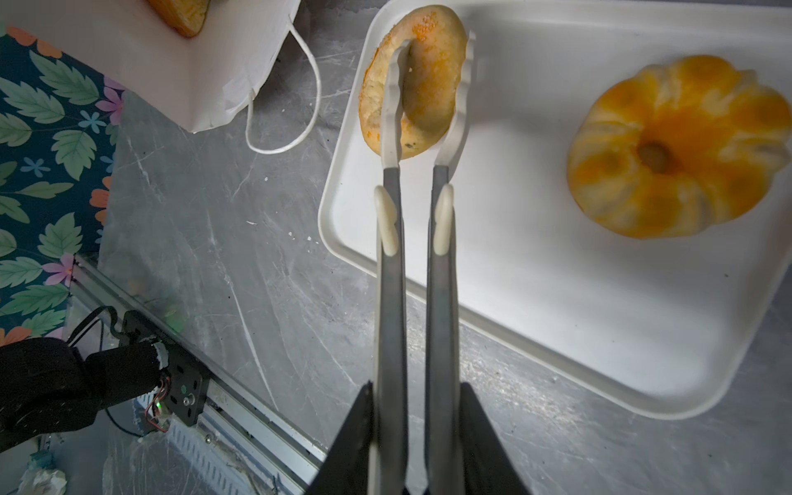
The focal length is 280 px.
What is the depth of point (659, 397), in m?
0.17
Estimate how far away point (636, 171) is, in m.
0.14
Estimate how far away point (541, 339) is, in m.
0.20
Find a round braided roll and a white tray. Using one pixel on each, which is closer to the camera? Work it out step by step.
Round braided roll: pixel (677, 145), depth ≈ 15.3 cm
White tray: pixel (557, 300), depth ≈ 19.5 cm
Depths: 15.3 < 19.5
Closer to the camera: round braided roll
